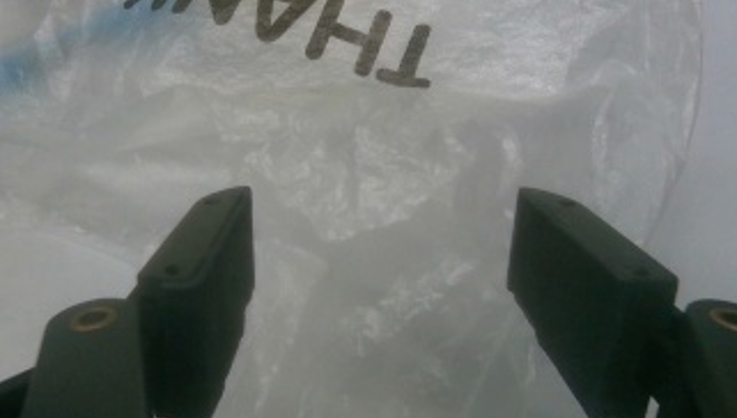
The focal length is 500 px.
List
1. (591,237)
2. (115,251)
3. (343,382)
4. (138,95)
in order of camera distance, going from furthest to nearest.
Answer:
(138,95)
(115,251)
(343,382)
(591,237)

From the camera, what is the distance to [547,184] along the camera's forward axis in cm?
16.8

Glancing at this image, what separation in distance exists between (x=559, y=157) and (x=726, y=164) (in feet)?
0.17

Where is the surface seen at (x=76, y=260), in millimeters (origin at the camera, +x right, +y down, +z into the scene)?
(-98, 17, 163)

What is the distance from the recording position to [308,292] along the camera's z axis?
0.505ft

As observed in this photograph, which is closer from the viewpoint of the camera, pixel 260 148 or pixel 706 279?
pixel 706 279

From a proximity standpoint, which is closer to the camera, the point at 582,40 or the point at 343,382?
the point at 343,382

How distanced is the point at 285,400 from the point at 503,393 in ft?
0.20

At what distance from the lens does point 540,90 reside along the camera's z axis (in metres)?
0.19

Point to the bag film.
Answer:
[336, 143]

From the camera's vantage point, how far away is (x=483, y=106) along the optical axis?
18.3 centimetres

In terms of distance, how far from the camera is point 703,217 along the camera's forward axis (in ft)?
0.53

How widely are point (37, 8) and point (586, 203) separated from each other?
0.824 ft

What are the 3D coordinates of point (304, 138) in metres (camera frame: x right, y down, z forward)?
(-0.024, -0.026, 0.180)

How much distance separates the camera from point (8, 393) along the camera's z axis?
0.06m

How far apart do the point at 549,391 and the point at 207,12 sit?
0.20 m

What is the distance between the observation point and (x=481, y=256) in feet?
0.52

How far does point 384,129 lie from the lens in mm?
181
